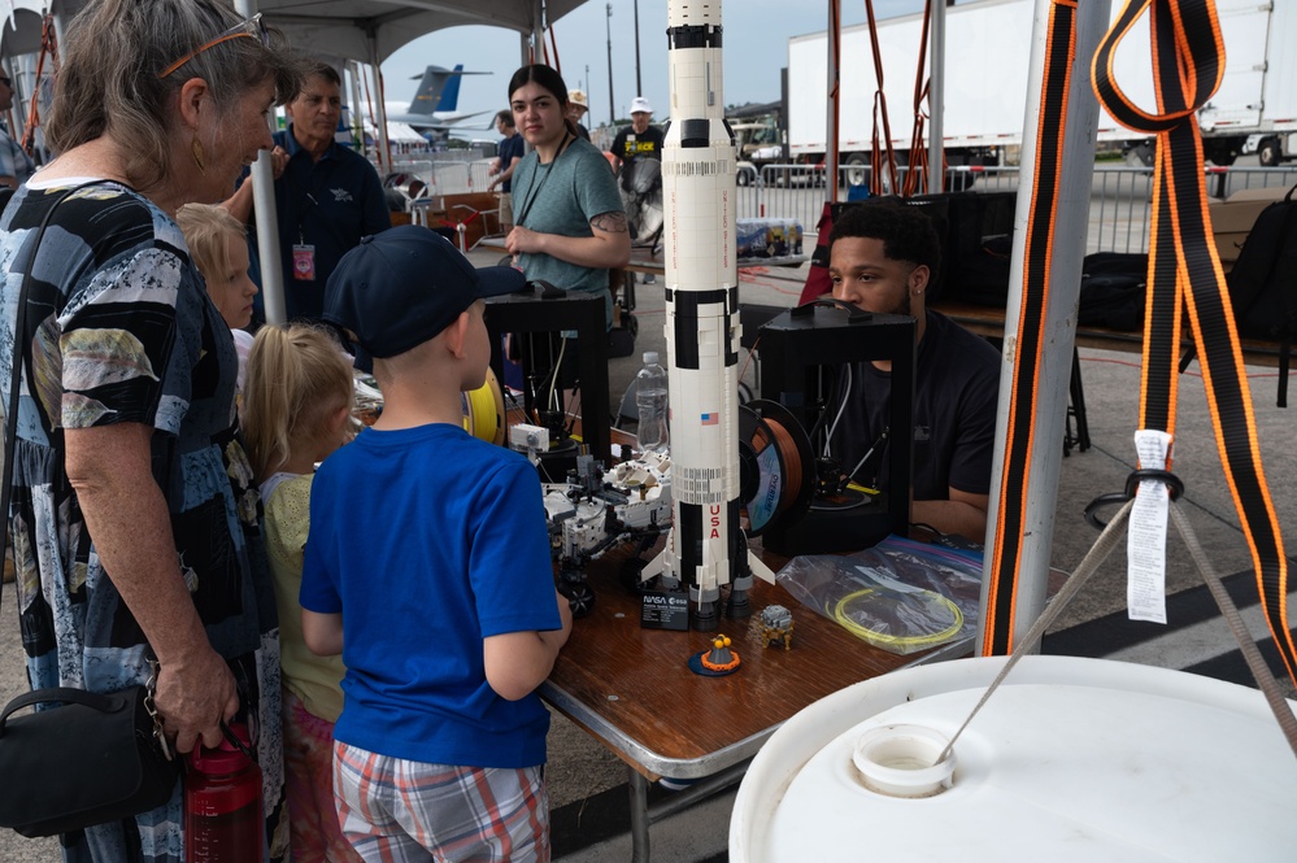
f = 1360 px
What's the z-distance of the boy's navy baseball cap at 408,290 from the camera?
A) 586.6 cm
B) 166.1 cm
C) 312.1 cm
B
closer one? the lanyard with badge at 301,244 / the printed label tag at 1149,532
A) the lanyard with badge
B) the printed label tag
B
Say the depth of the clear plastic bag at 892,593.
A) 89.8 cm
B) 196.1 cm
B
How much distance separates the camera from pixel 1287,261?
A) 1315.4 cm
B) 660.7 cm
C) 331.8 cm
C
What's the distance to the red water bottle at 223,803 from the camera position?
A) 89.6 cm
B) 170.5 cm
B
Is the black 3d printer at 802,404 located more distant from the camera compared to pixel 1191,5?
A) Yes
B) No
A
